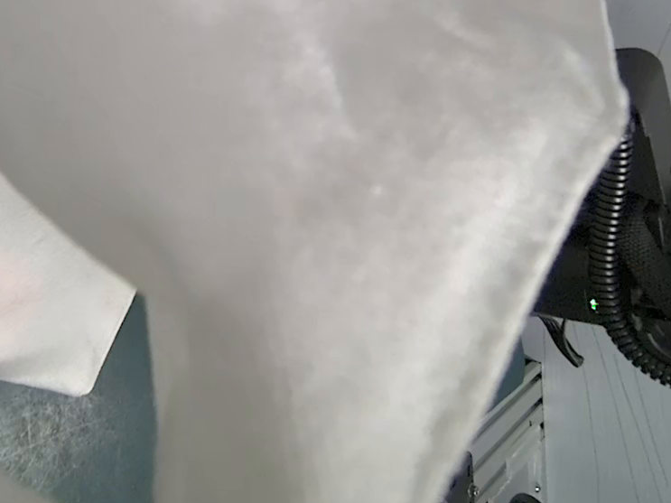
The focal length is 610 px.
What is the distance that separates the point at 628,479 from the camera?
2.715 ft

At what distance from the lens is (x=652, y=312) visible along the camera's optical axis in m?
0.277

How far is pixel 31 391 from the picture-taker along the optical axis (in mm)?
289

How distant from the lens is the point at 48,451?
0.987 ft

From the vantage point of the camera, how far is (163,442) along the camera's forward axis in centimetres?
8.7

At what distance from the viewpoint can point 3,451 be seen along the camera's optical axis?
281 mm

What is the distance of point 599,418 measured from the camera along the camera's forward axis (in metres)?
0.826

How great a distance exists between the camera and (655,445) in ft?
2.630

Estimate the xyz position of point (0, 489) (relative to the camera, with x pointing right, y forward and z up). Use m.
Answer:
(-0.044, 0.079, -0.029)

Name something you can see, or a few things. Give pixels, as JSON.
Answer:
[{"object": "cloth", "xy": [195, 80]}]
